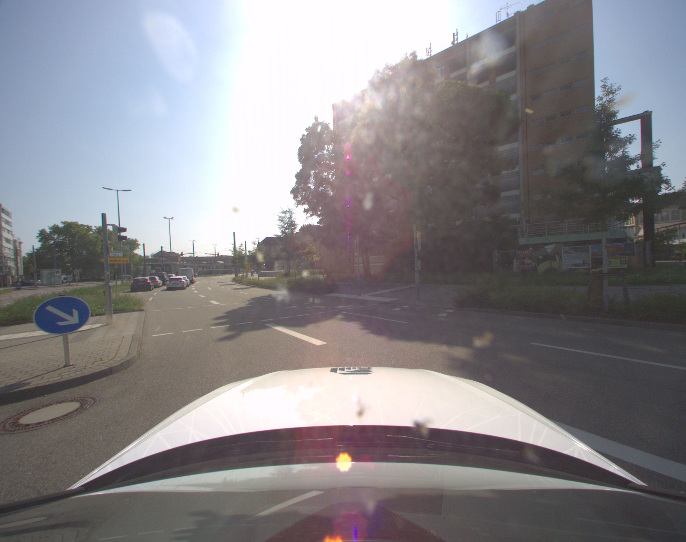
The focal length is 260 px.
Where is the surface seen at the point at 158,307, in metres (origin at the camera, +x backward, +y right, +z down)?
(-12.60, -9.31, 1.85)

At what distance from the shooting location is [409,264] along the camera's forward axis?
118 ft

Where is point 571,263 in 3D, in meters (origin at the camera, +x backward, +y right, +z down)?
(-14.43, 12.60, -0.34)

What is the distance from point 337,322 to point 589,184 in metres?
7.73

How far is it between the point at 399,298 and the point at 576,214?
7.37 m

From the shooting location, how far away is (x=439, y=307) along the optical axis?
32.6 ft

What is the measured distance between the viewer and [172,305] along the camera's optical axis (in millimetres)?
13666

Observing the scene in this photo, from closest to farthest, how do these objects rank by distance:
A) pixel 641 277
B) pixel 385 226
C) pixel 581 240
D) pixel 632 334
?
pixel 632 334 → pixel 641 277 → pixel 581 240 → pixel 385 226

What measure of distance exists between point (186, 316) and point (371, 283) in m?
14.8

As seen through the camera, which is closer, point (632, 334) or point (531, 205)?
point (632, 334)

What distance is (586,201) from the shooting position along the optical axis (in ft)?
22.4

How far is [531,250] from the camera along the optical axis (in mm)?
15648

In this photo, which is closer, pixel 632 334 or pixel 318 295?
pixel 632 334

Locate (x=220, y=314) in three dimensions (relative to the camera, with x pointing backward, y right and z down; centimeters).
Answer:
(-1005, -500, 172)

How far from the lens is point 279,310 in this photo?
1061cm

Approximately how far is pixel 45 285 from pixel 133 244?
318 ft

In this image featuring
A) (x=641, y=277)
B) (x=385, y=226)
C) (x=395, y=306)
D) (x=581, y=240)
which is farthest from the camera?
(x=385, y=226)

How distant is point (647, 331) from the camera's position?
222 inches

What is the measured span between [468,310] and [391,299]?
13.7 feet

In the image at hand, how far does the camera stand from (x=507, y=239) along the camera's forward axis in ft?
78.2

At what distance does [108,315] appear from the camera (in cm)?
438

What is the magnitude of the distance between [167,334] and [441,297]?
10772mm

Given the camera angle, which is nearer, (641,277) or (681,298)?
(681,298)
